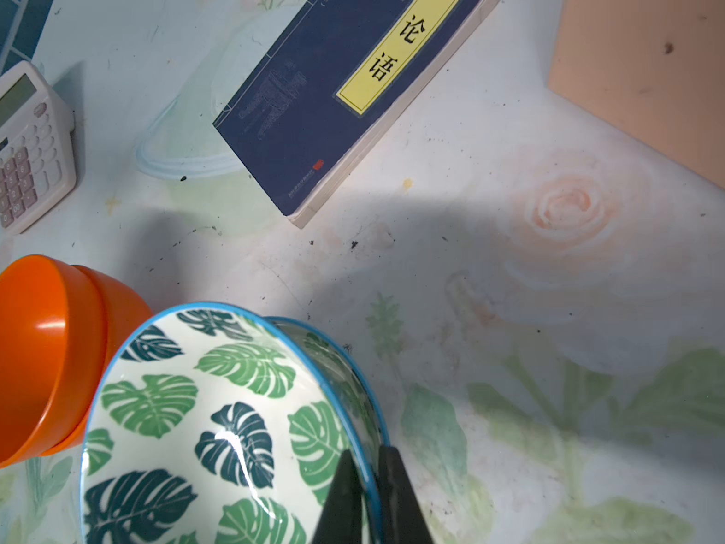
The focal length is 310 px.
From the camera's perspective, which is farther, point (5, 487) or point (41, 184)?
point (41, 184)

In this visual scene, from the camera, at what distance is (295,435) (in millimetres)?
142

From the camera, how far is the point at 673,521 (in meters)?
0.125

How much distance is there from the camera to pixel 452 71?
201 mm

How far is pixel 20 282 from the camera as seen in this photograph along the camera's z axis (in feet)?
0.661

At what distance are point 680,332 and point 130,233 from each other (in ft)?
1.286

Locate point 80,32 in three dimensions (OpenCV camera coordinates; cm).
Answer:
(-36.9, -29.1, 41.4)

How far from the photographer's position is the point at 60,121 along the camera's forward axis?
1.153ft

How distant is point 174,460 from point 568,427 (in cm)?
18.2

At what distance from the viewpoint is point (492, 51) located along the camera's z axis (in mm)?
194

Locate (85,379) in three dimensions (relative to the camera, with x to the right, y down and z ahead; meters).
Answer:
(-0.152, 0.055, 0.167)

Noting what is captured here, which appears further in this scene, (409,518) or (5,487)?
(5,487)

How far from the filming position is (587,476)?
0.450 ft

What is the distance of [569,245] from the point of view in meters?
0.159

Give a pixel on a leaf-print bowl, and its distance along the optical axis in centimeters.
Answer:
(183, 417), 14.0 centimeters

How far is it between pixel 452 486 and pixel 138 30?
0.508m

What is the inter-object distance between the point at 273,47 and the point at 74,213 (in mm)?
276
